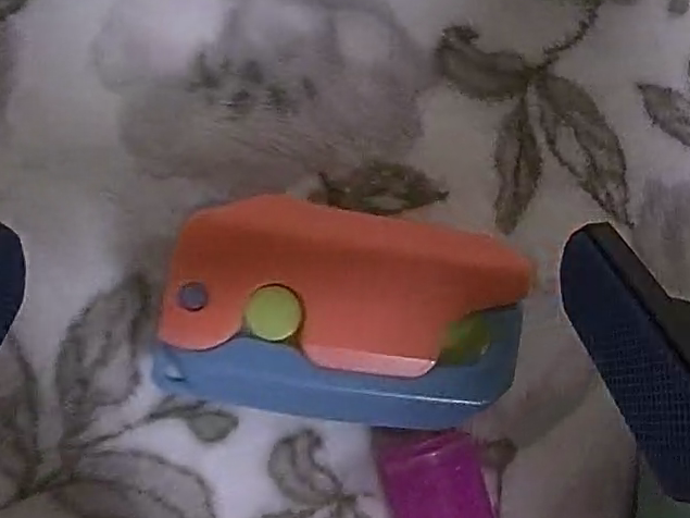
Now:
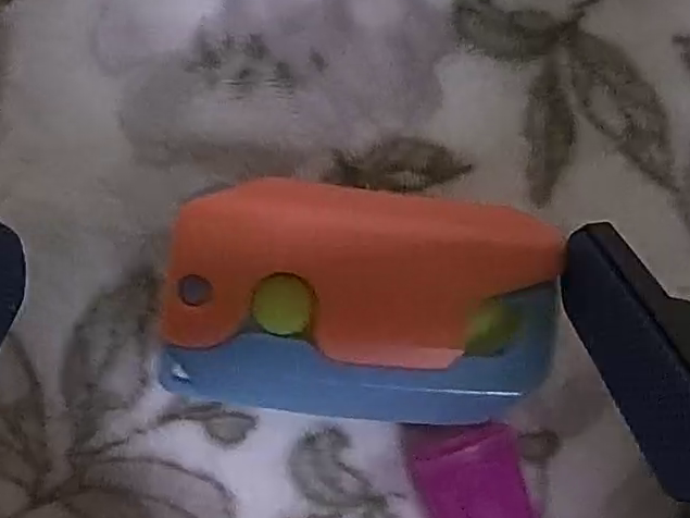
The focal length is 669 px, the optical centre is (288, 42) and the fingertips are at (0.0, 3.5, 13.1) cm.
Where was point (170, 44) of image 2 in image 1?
[171, 63]
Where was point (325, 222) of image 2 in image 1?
[318, 238]
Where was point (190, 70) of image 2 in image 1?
[190, 89]
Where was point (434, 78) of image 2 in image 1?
[415, 111]
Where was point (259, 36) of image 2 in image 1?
[255, 61]
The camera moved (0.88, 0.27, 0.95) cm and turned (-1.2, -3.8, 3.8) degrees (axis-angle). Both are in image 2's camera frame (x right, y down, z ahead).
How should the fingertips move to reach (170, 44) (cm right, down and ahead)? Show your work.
Match in image 1: (171, 63)
Lens distortion: small
With the camera's turn undone = (171, 63) rotated by (1.2, 3.8, -3.8) degrees = (217, 55)
Parallax in x = 217 − 170 = 47 px
Pixels from centre = 217 − 288 = -71 px
Depth = (focal length × move right − pixels from centre × move ahead) ÷ parallax = (669 × 0.88 − (-71) × 0.95) ÷ 47 = (588.72 − (-67.45)) ÷ 47 = 656.17 ÷ 47 = 14.0 cm
Right of the camera = (x − centre x) × depth ÷ focal length = (170 − 288) × 14.0 ÷ 669 = -2.5 cm
Down from the camera = (y − centre y) × depth ÷ focal length = (44 − 42) × 14.0 ÷ 669 = 0.0 cm
Offset = (right, down, depth) − fingertips = (-2.5, 0.0, 14.0) − (0.0, 3.5, 13.1) = (-2.5, -3.5, 0.9) cm
If I closed now, would that point be between the fingertips? no
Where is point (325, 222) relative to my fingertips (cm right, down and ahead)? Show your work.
Match in image 1: (318, 238)
Lens distortion: small
With the camera's turn undone = (318, 238) rotated by (1.2, 3.8, -3.8) degrees = (375, 220)
Parallax in x = 375 − 325 = 50 px
Pixels from centre = 375 − 288 = 87 px
Depth = (focal length × move right − pixels from centre × move ahead) ÷ parallax = (669 × 0.88 − 87 × 0.95) ÷ 50 = (588.72 − 82.65) ÷ 50 = 506.07 ÷ 50 = 10.1 cm
Right of the camera = (x − centre x) × depth ÷ focal length = (325 − 288) × 10.1 ÷ 669 = 0.6 cm
Down from the camera = (y − centre y) × depth ÷ focal length = (222 − 42) × 10.1 ÷ 669 = 2.7 cm
Offset = (right, down, depth) − fingertips = (0.6, 2.7, 10.1) − (0.0, 3.5, 13.1) = (0.6, -0.8, -3.0) cm
If I closed now, would that point be between the fingertips? maybe
